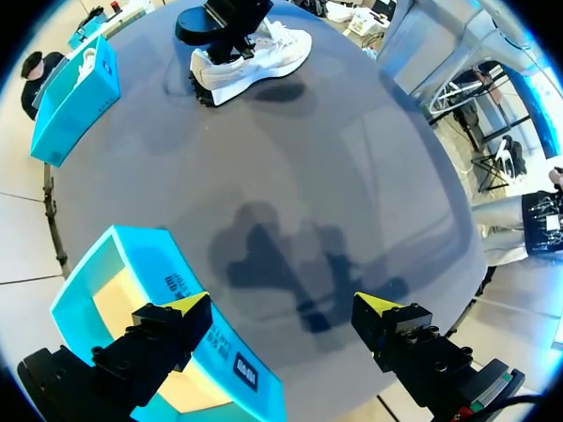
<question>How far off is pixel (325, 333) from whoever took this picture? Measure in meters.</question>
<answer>Looks like 0.304 meters.</answer>
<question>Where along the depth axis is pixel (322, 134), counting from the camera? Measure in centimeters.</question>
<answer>It's 34.8 centimeters away.</answer>
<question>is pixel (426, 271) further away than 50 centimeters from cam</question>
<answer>No</answer>
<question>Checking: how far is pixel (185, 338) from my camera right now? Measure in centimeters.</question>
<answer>It's 6.4 centimeters away.</answer>
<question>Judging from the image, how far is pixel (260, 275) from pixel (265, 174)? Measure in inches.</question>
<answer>Just about 6.6 inches.</answer>
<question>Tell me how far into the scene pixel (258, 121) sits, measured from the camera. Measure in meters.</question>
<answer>0.342 meters from the camera.</answer>
